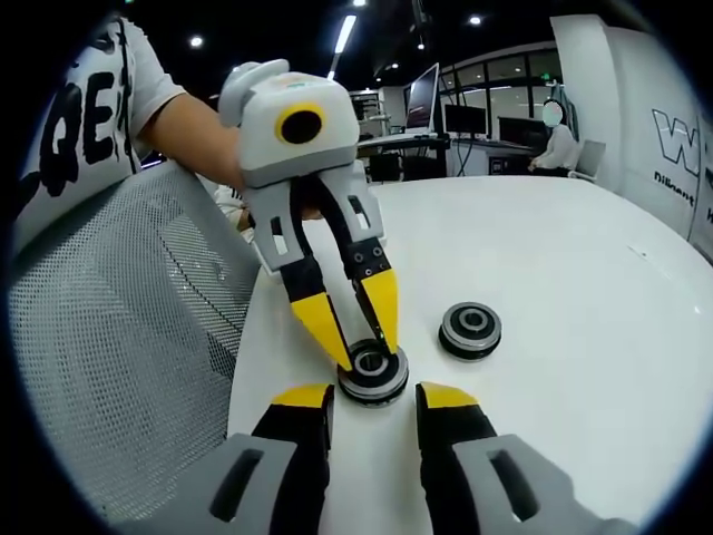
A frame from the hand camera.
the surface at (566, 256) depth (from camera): 216 mm
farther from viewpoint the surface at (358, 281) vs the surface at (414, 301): the surface at (414, 301)
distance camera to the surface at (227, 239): 257 mm
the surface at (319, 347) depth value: 166 mm
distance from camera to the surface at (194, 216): 204 mm
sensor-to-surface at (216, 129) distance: 185 mm
